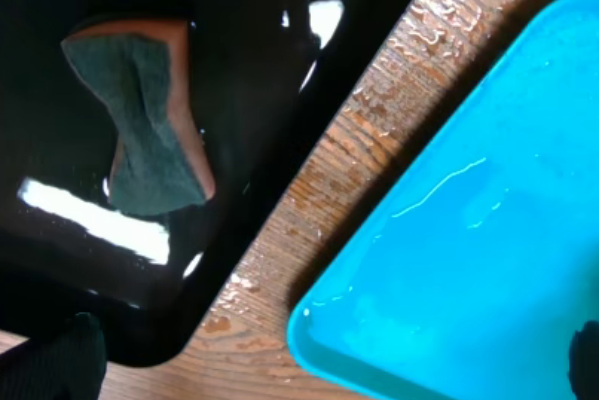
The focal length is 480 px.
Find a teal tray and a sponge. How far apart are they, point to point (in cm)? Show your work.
Teal tray: pixel (575, 200), depth ≈ 32.4 cm
Sponge: pixel (141, 118), depth ≈ 21.7 cm
Offset across the image ≈ 25.2 cm
Depth offset = 32.4 − 21.7 = 10.7 cm
Distance = √(offset across the image² + depth offset²) = √(25.2² + 10.7²) = 27.4 cm
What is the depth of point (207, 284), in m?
0.284
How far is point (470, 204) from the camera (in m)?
0.309
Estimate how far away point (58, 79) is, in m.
0.232
